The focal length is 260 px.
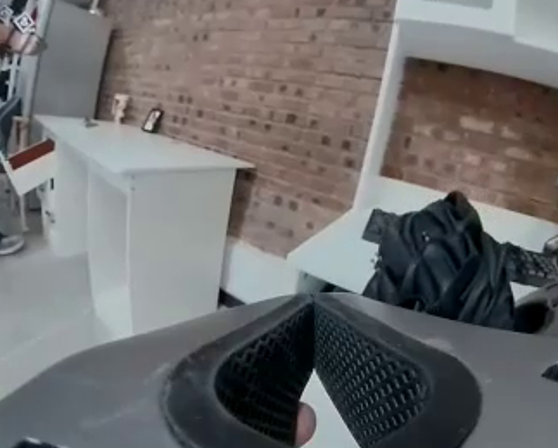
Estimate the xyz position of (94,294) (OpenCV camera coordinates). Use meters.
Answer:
(-0.806, 0.338, 1.063)

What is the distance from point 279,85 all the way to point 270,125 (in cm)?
17.8

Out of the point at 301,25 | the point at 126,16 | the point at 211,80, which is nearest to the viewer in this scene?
the point at 301,25

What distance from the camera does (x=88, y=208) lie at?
903 mm

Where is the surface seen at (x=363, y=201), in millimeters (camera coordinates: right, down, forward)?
(233, -58, 700)

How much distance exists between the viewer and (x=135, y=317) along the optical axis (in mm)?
881

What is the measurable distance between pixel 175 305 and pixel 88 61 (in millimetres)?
1841

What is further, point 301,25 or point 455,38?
point 301,25

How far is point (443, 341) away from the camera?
0.224 feet

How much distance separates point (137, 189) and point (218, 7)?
1.078 metres

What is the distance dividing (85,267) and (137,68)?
4.241 feet

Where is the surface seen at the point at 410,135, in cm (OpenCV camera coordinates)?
(46.1, -29.8, 81.0)

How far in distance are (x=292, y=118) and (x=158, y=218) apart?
64.2 centimetres

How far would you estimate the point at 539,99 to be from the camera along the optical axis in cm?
55.4

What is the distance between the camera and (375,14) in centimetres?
74.3

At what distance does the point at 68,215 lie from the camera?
1.268 m

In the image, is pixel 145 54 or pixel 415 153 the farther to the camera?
pixel 145 54

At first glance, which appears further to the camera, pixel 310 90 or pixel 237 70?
pixel 237 70

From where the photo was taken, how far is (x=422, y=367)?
0.203ft

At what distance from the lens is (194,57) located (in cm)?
121.1

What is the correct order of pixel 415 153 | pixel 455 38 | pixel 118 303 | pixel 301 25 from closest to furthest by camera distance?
pixel 455 38 → pixel 415 153 → pixel 301 25 → pixel 118 303

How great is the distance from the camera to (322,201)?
3.414 ft

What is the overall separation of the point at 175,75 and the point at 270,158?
814mm
